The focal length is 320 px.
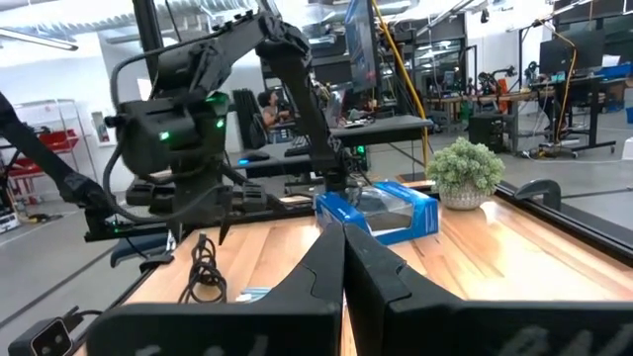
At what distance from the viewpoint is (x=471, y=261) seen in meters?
0.488

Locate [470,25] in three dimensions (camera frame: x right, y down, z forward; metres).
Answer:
(2.629, -2.614, 5.332)

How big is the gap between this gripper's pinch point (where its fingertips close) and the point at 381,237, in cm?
48.2

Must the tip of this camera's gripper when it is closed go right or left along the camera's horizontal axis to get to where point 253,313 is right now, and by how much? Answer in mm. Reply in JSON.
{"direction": "left", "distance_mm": 17}

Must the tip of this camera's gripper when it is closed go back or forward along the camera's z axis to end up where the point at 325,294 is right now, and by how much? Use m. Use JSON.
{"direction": "back", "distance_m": 0.048}

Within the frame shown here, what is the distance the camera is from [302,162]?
1227 mm

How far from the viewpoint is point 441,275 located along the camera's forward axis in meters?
0.460

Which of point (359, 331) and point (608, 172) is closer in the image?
point (359, 331)

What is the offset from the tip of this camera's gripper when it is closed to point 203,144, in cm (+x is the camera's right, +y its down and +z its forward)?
(-14.6, -6.3, 28.5)

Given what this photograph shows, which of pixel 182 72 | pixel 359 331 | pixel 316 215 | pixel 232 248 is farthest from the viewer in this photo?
pixel 316 215

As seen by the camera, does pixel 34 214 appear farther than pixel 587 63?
Yes

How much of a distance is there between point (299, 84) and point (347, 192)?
244 mm

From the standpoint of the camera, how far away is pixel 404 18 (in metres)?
5.367

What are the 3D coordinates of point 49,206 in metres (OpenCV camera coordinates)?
(-3.927, 0.373, 4.730)

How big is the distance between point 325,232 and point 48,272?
3.686 meters

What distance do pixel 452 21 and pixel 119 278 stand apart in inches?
233.25

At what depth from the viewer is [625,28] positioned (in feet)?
15.022

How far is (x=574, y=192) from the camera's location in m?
2.955

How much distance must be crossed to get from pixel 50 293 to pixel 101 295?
19.00 inches

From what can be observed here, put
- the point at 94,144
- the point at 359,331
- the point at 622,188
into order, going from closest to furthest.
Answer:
the point at 359,331, the point at 622,188, the point at 94,144

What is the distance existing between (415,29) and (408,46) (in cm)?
31.1

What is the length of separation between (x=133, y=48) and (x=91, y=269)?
382.7 cm

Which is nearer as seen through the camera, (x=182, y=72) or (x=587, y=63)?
(x=182, y=72)

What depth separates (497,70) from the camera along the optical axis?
5017mm

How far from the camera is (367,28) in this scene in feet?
3.582

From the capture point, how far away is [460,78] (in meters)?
5.379

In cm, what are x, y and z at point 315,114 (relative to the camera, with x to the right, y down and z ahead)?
(0.3, -13.8, 66.3)
